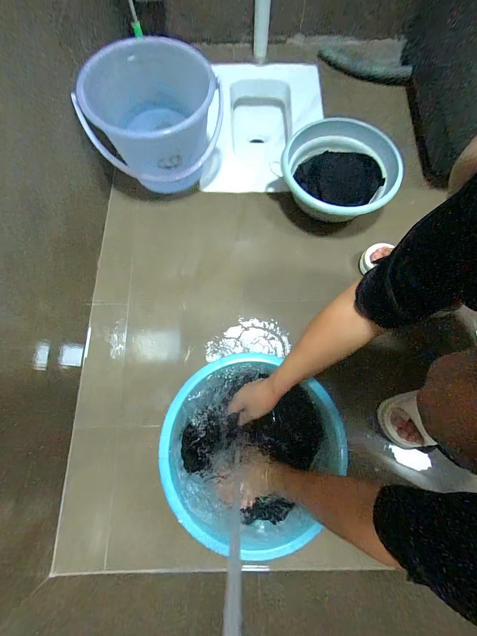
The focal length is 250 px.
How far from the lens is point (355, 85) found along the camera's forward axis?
0.850 meters

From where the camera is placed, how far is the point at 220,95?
0.611 metres

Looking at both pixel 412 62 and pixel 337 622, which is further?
pixel 412 62

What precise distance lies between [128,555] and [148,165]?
886mm

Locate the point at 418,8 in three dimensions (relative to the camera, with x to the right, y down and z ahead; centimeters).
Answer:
(50.1, -86.0, 70.1)

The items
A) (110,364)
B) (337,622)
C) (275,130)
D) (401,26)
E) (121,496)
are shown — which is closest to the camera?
(337,622)

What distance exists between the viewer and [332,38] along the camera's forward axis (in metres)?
0.908

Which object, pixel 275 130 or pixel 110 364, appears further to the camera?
pixel 275 130

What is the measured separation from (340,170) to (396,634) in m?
0.981

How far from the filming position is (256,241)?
75.3cm

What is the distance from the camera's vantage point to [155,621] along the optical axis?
42.2 centimetres

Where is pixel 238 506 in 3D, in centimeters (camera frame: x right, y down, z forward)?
(0.0, 34.7, 46.4)

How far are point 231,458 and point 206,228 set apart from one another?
1.971 ft

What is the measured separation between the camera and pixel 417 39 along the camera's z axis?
2.536 feet

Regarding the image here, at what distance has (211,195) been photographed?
29.49 inches

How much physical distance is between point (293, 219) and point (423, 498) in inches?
26.64

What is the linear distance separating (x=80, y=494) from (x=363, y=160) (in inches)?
42.92

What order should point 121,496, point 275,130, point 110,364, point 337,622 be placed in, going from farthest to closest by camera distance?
point 275,130 → point 110,364 → point 121,496 → point 337,622

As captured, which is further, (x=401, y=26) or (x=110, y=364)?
(x=401, y=26)

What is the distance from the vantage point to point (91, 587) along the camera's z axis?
1.553 ft

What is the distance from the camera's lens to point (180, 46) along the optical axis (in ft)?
1.990

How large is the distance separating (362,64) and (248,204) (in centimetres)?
64.0

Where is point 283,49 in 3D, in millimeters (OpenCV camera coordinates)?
(168, -1010, 947)
